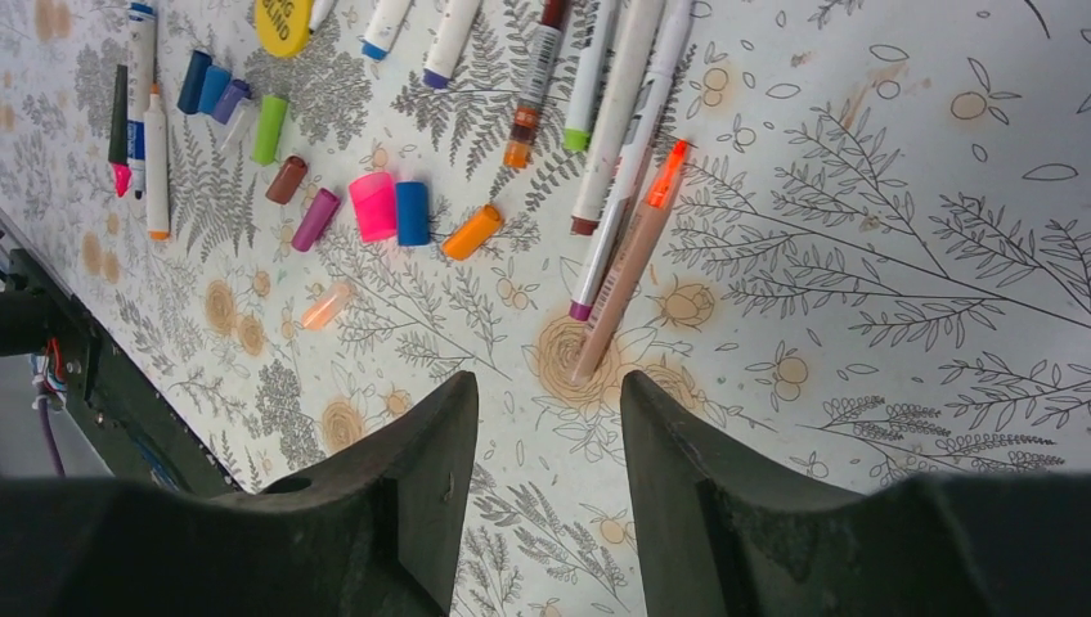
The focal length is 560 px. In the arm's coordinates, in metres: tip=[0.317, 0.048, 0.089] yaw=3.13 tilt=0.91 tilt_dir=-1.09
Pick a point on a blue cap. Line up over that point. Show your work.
Blue cap: at (411, 192)
Going straight down, the gripper lands at: (663, 341)
Offset right in the picture ≈ -0.125 m
Offset up in the picture ≈ 0.066 m
Picture right, in the arm's axes = (cos(yaw), sin(yaw)) = (cos(3.13), sin(3.13)) = (-1.000, 0.012)
Picture up, in the arm's axes = (-sin(yaw), cos(yaw)) = (-0.012, -1.000)
Move = offset right * picture right + offset up * picture up = -0.125 * (-1.000, 0.012) + 0.066 * (-0.012, -1.000) = (0.124, -0.068) m
Target = tip + move = (0.317, 0.048) + (0.124, -0.068) = (0.441, -0.020) m
Length of the move = sqrt(0.124^2 + (-0.068)^2) = 0.141 m
Lined up before the move (within 0.02 m)? 0.141 >= 0.02, so no
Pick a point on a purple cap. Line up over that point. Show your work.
Purple cap: at (323, 206)
Going straight down, the gripper lands at: (663, 341)
Offset right in the picture ≈ -0.194 m
Offset up in the picture ≈ 0.063 m
Picture right, in the arm's axes = (cos(yaw), sin(yaw)) = (cos(3.13), sin(3.13)) = (-1.000, 0.012)
Picture up, in the arm's axes = (-sin(yaw), cos(yaw)) = (-0.012, -1.000)
Move = offset right * picture right + offset up * picture up = -0.194 * (-1.000, 0.012) + 0.063 * (-0.012, -1.000) = (0.193, -0.065) m
Target = tip + move = (0.317, 0.048) + (0.193, -0.065) = (0.510, -0.017) m
Length of the move = sqrt(0.193^2 + (-0.065)^2) = 0.204 m
Lined up before the move (within 0.02 m)? 0.204 >= 0.02, so no
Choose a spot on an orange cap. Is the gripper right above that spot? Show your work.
Orange cap: at (475, 232)
Going straight down, the gripper lands at: (663, 341)
Offset right in the picture ≈ -0.088 m
Offset up in the picture ≈ 0.045 m
Picture right, in the arm's axes = (cos(yaw), sin(yaw)) = (cos(3.13), sin(3.13)) = (-1.000, 0.012)
Picture up, in the arm's axes = (-sin(yaw), cos(yaw)) = (-0.012, -1.000)
Move = offset right * picture right + offset up * picture up = -0.088 * (-1.000, 0.012) + 0.045 * (-0.012, -1.000) = (0.087, -0.046) m
Target = tip + move = (0.317, 0.048) + (0.087, -0.046) = (0.404, 0.002) m
Length of the move = sqrt(0.087^2 + (-0.046)^2) = 0.098 m
Lined up (within 0.02 m)? 0.098 >= 0.02, so no
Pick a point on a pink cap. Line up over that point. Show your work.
Pink cap: at (373, 189)
Going straight down, the gripper lands at: (663, 341)
Offset right in the picture ≈ -0.149 m
Offset up in the picture ≈ 0.068 m
Picture right, in the arm's axes = (cos(yaw), sin(yaw)) = (cos(3.13), sin(3.13)) = (-1.000, 0.012)
Picture up, in the arm's axes = (-sin(yaw), cos(yaw)) = (-0.012, -1.000)
Move = offset right * picture right + offset up * picture up = -0.149 * (-1.000, 0.012) + 0.068 * (-0.012, -1.000) = (0.148, -0.070) m
Target = tip + move = (0.317, 0.048) + (0.148, -0.070) = (0.465, -0.022) m
Length of the move = sqrt(0.148^2 + (-0.070)^2) = 0.164 m
Lined up before the move (within 0.02 m)? 0.164 >= 0.02, so no
